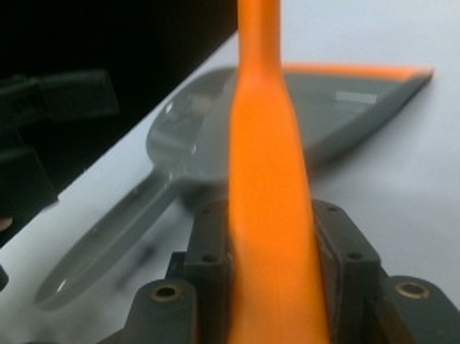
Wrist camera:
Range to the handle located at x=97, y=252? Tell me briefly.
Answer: The depth of the handle located at x=97, y=252 is 21.2 centimeters.
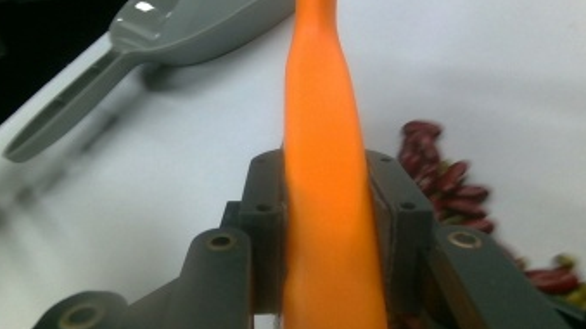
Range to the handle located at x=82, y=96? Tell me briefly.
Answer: The depth of the handle located at x=82, y=96 is 25.0 centimeters.
